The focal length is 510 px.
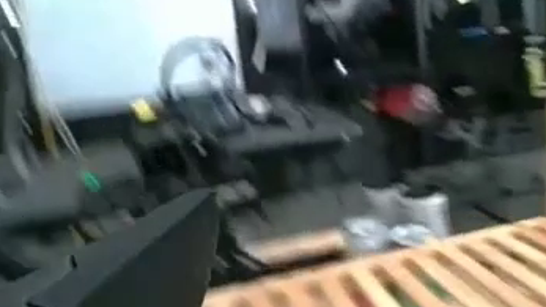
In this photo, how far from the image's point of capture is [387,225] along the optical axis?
0.63 metres

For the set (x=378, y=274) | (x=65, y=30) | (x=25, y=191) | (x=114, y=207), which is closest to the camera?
(x=378, y=274)

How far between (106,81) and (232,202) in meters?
2.78

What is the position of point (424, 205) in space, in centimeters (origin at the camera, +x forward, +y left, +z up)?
(60.0, -18.3, -6.3)

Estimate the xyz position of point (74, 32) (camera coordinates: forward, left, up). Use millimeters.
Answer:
(3105, 1100, 693)

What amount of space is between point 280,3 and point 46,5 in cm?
225.0

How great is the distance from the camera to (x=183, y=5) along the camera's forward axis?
316.4cm

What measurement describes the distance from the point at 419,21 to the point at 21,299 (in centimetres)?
351.4

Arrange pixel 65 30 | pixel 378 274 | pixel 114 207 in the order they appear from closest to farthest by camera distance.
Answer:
pixel 378 274
pixel 114 207
pixel 65 30

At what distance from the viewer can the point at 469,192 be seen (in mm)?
3335

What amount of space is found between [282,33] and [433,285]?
100.9 cm

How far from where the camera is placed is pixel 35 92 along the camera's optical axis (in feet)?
10.23

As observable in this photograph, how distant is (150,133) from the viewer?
0.60m

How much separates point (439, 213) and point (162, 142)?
330 mm

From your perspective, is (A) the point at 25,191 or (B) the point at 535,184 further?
(B) the point at 535,184

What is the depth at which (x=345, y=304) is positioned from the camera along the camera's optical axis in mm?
368

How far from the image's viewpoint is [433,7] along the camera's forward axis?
3320mm

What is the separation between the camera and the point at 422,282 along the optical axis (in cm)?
38.2

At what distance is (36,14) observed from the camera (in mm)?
3053

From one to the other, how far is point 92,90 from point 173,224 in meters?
3.26

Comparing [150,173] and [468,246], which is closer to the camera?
[468,246]

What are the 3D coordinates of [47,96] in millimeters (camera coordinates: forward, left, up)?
(3137, 1240, 327)

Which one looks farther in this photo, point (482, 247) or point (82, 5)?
point (82, 5)
